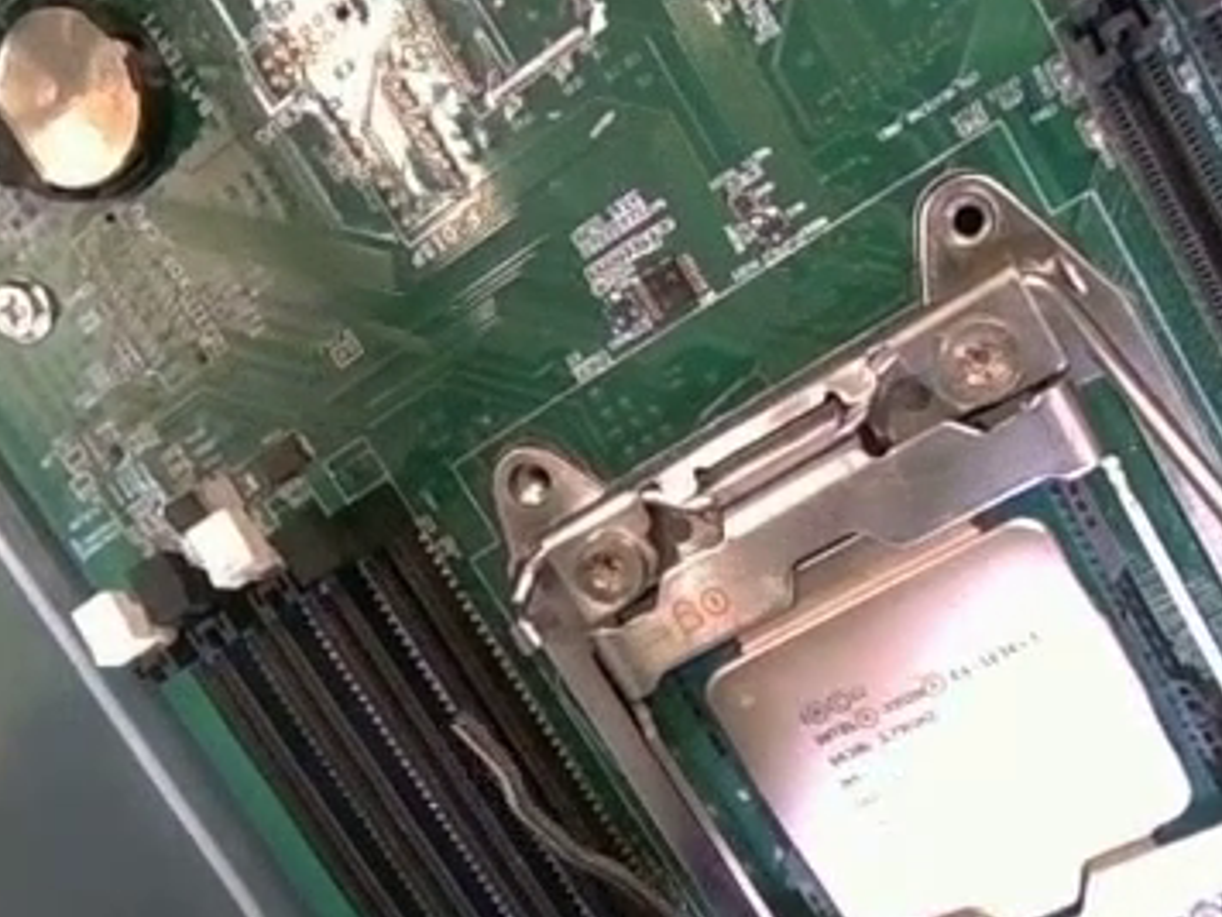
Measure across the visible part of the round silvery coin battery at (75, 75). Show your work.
True size ≈ 2.1 cm
Endpoints: (75, 8), (75, 197)
Size in pixels = 197 - 8 = 189 px
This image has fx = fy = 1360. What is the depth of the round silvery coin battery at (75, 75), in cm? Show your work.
Depth = focal length · true size / size in pixels = 1360 · 2.1 / 189 = 15.1 cm
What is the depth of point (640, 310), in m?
0.15
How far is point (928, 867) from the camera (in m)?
0.15
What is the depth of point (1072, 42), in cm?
12.9
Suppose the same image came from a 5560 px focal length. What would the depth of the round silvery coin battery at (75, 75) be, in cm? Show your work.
Depth = focal length · true size / size in pixels = 5560 · 2.1 / 189 = 61.8 cm
